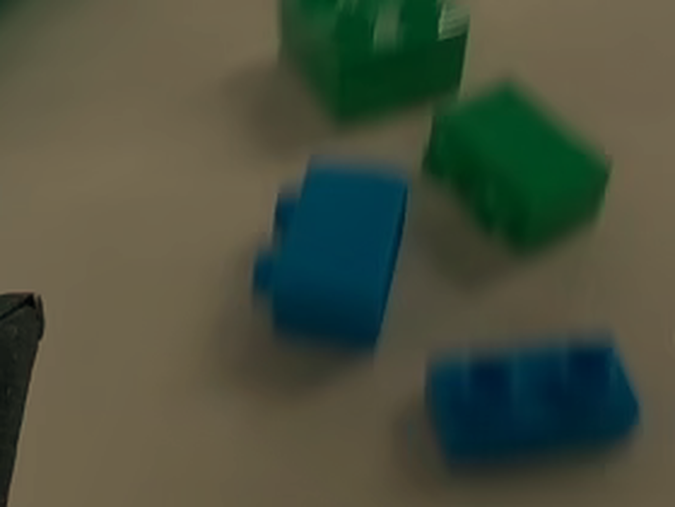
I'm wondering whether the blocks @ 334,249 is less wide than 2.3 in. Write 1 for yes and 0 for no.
1
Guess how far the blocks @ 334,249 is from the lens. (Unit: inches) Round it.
approx. 7 in
